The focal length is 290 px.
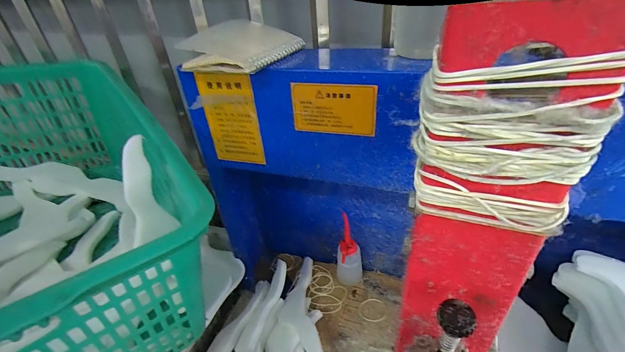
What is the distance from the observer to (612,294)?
32.9 cm

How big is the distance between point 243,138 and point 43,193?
0.47 metres

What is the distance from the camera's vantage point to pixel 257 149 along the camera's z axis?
41.3cm

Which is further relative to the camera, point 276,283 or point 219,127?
point 276,283

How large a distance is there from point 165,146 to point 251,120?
10.9cm

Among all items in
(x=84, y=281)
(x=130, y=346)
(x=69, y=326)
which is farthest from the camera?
(x=130, y=346)

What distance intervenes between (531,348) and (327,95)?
1.463 feet

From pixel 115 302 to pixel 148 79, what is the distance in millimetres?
539

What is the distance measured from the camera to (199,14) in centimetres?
46.8

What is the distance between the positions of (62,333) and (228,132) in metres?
0.27

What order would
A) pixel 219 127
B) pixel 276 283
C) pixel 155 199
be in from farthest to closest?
1. pixel 276 283
2. pixel 219 127
3. pixel 155 199

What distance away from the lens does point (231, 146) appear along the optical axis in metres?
0.42

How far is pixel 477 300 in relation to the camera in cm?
17.2

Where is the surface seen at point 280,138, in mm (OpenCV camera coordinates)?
(-42, -49, 386)

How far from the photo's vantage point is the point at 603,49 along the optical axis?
9.4cm

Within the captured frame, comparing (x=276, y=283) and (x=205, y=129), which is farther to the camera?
(x=276, y=283)

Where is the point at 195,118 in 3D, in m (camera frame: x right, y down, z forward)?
(-0.163, -0.080, 0.411)

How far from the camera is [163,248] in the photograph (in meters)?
0.25

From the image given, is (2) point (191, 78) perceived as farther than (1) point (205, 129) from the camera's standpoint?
No

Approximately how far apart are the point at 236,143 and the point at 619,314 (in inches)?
19.22

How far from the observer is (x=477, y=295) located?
170 mm

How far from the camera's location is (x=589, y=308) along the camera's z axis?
0.34m

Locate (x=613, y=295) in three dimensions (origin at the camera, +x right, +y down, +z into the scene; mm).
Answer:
(336, 133, 328)
